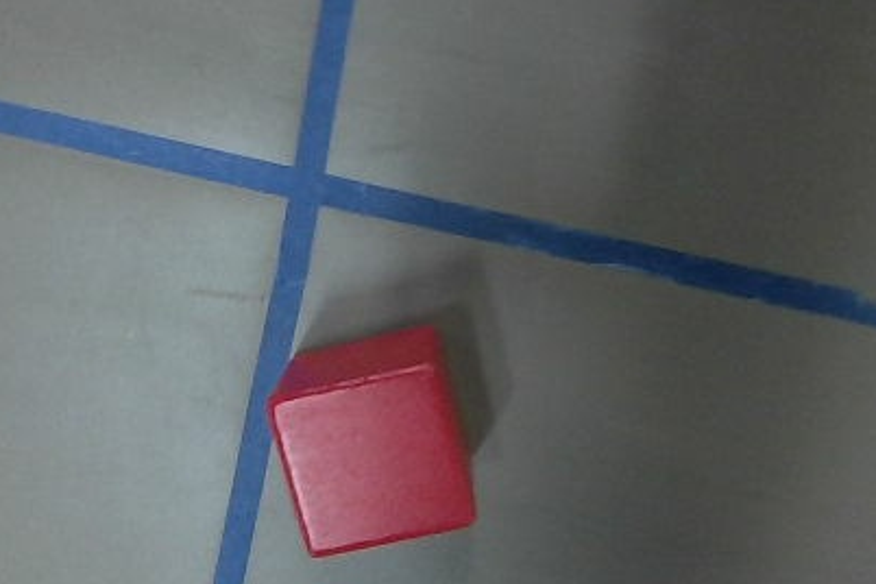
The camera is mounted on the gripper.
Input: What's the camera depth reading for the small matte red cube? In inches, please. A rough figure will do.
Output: 11 inches
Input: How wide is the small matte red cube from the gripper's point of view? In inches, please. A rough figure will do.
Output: 2 inches
